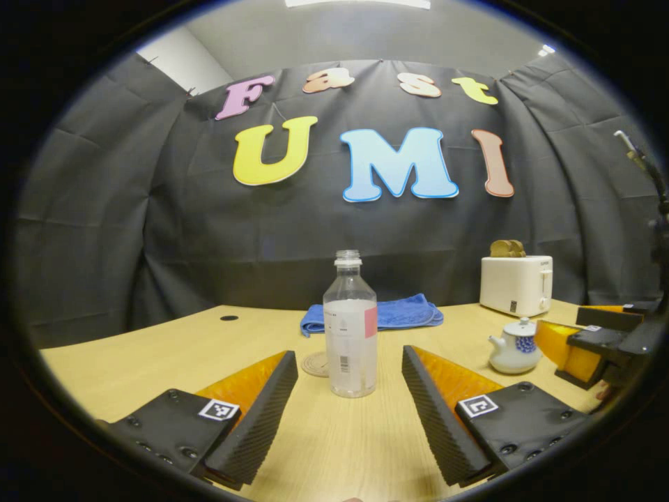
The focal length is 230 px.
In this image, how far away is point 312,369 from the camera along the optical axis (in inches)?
12.82

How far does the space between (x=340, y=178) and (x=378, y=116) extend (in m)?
0.351

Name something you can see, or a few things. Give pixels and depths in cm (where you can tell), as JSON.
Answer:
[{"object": "clear water bottle", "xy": [350, 327]}, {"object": "round woven coaster", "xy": [316, 364], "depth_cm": 34.5}, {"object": "teapot", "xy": [513, 346], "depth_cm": 20.1}]

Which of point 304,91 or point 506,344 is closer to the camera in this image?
point 506,344

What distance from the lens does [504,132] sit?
2.131 feet

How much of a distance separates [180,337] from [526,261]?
36.18 inches

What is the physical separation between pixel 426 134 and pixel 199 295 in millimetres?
1170

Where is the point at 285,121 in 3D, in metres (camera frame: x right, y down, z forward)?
(-0.209, -0.611, 0.767)

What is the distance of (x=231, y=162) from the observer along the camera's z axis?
2.569 feet

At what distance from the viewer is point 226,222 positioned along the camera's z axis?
76.6 centimetres

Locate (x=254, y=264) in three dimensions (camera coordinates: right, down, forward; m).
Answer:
(-0.286, 0.054, 0.753)

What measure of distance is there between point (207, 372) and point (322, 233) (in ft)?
1.825

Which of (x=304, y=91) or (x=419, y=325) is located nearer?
(x=419, y=325)

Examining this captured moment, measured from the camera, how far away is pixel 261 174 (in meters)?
0.757

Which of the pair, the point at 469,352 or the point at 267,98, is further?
the point at 267,98

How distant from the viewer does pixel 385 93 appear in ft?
2.334

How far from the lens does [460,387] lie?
2.98 inches

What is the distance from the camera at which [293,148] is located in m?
0.748
